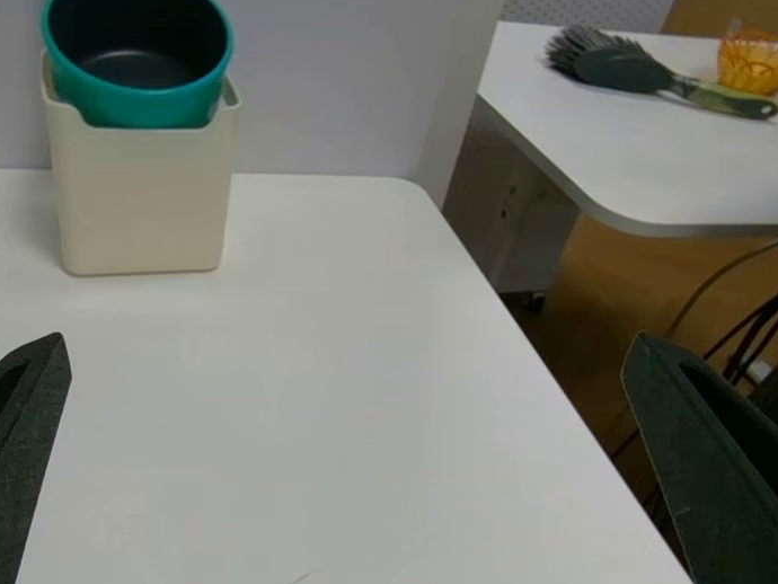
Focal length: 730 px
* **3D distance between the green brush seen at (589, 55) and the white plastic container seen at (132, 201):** 760 mm
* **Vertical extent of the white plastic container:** 105 mm
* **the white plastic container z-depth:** 474 mm
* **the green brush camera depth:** 952 mm
